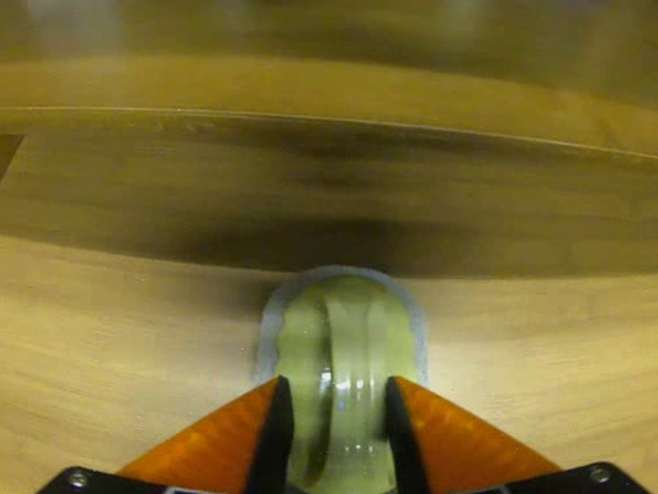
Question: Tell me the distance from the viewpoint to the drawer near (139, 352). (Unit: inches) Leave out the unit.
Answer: 7.4

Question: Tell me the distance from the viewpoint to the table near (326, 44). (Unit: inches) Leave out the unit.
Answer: 5.2

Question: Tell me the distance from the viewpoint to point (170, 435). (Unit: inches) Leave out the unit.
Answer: 6.7

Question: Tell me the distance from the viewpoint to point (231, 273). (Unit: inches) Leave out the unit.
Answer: 8.3

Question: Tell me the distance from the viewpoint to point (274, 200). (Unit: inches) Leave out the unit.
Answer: 9.2

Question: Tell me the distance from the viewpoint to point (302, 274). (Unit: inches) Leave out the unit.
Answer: 8.2

